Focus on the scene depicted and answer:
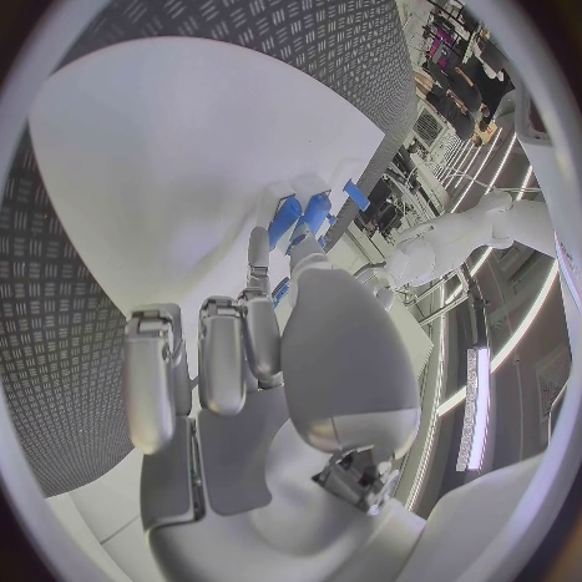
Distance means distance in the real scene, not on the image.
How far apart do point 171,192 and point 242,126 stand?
0.138 feet

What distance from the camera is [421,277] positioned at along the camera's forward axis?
0.321m

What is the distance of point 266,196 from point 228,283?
8.4 cm

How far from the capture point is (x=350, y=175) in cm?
23.2

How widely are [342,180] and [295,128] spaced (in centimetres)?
15.4

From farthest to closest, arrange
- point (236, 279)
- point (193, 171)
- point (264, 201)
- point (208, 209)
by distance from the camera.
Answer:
point (236, 279), point (264, 201), point (208, 209), point (193, 171)

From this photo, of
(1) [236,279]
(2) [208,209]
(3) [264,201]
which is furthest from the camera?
(1) [236,279]

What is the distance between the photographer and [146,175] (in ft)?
0.144

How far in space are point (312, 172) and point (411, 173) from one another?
29.79 inches

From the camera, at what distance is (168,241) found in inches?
2.89

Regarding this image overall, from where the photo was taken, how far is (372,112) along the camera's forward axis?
0.146 meters

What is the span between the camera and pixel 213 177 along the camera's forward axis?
0.236 feet

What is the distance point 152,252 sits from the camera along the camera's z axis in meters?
0.068

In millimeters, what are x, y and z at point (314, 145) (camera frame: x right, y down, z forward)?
(20, -95, 116)

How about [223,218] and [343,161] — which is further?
[343,161]

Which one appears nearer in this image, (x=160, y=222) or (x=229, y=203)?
(x=160, y=222)

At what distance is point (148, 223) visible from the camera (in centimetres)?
5.7

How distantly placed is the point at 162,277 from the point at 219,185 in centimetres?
5.7

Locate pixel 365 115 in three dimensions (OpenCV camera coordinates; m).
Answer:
(0.088, -0.160, 0.140)

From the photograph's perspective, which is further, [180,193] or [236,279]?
[236,279]

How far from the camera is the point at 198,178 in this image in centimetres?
6.6

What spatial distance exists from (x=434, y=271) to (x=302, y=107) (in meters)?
0.399

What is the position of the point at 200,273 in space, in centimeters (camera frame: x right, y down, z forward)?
(-6.8, -1.0, 11.5)
